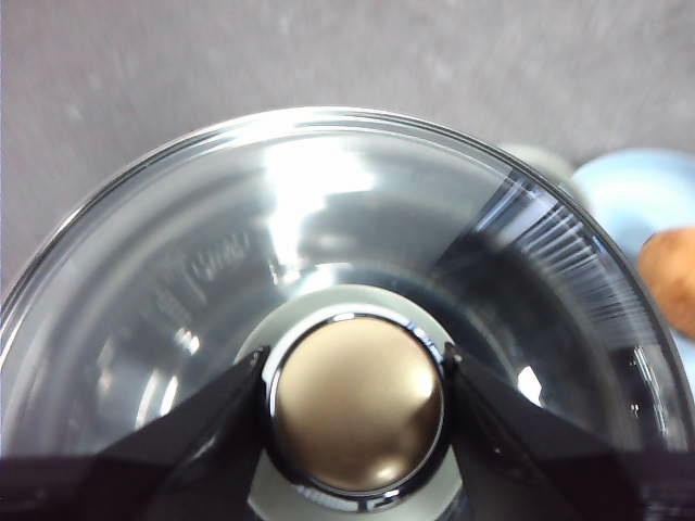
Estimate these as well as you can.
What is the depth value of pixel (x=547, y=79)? around 42cm
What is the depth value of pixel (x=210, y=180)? around 16cm
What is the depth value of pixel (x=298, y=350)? around 11cm
